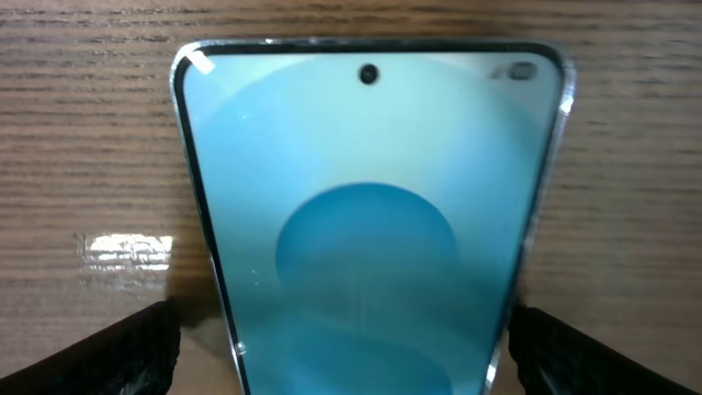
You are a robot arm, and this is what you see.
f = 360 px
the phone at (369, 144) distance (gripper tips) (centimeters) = 5.2
